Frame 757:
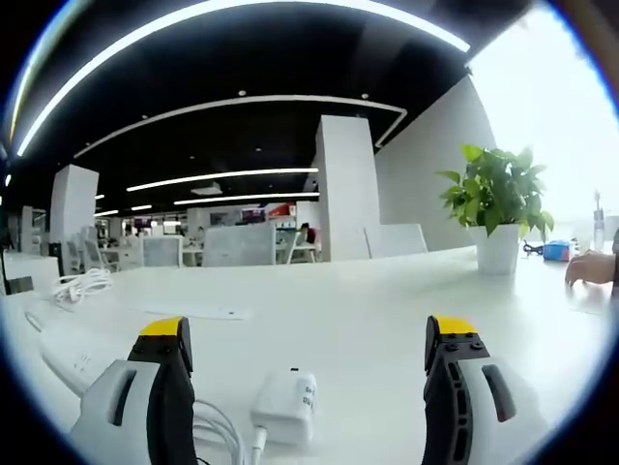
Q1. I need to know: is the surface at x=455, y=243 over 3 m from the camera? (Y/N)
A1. N

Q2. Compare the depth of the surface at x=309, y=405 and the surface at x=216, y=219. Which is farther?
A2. the surface at x=216, y=219

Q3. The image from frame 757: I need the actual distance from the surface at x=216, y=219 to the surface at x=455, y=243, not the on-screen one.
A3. about 4.42 m

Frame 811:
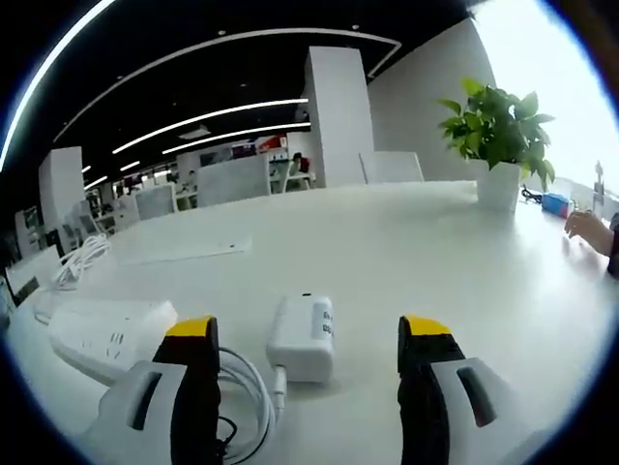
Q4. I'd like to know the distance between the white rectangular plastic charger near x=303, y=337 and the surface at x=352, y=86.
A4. about 2.92 m

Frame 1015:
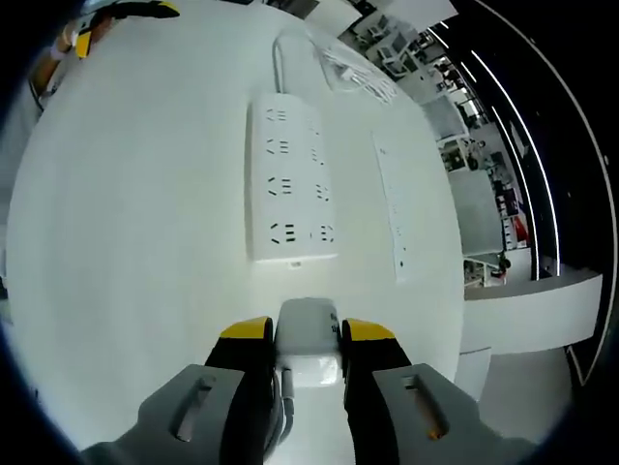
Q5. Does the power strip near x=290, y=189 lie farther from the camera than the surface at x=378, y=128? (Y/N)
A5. N

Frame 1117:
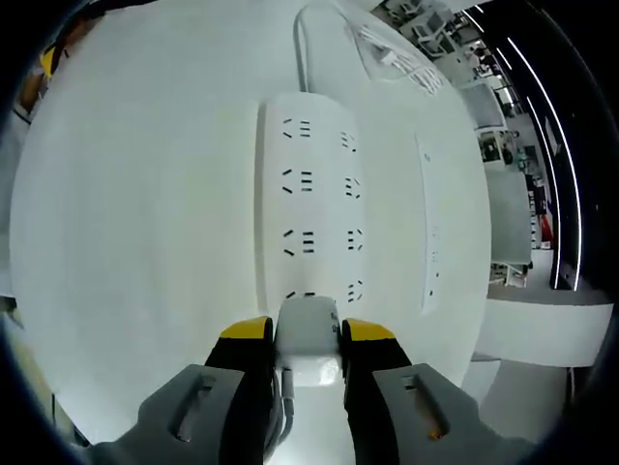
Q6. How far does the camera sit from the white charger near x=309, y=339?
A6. about 0.09 m

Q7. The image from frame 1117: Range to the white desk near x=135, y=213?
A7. about 0.12 m

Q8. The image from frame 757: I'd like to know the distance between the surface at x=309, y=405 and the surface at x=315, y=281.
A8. about 0.51 m

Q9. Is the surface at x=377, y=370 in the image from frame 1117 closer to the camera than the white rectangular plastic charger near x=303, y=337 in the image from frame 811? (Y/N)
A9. Y

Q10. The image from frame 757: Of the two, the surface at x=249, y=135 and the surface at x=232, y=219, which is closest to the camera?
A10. the surface at x=249, y=135

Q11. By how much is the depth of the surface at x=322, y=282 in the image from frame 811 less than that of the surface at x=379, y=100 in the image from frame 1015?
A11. 0.23 m

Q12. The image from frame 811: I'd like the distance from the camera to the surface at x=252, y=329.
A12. about 0.15 m

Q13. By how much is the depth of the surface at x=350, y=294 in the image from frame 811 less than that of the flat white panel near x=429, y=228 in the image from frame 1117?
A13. 0.10 m

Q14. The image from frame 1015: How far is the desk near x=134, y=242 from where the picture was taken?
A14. about 0.13 m

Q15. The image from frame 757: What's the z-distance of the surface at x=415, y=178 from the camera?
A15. about 2.07 m

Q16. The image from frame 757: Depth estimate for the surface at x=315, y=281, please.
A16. about 0.59 m

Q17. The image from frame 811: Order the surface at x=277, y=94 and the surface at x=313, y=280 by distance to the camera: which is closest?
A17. the surface at x=313, y=280

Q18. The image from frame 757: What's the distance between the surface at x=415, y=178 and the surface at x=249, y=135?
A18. about 2.53 m

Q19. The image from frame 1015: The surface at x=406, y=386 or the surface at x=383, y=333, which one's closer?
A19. the surface at x=406, y=386

